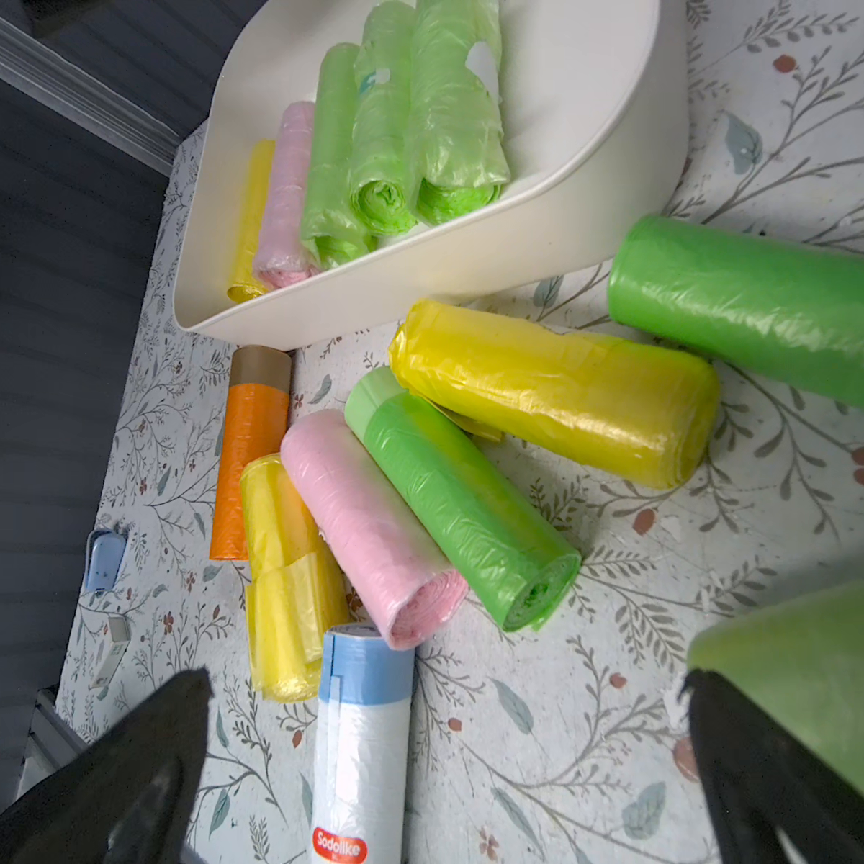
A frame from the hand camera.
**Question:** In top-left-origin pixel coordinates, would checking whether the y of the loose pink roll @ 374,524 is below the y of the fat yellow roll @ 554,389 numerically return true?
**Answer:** no

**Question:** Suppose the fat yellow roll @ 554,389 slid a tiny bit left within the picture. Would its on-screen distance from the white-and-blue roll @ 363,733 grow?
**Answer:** no

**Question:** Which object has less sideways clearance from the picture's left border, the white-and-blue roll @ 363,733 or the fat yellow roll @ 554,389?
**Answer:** the white-and-blue roll

